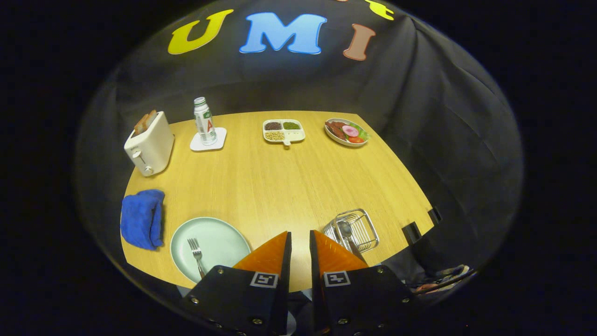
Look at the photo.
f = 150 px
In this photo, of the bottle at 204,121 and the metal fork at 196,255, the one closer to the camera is the metal fork.
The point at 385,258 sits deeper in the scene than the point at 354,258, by 19.4 centimeters.
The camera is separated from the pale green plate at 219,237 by 26.6 centimeters.
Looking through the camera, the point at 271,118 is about 64.7 centimeters away.
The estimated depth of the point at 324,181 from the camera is 43.9 centimeters.
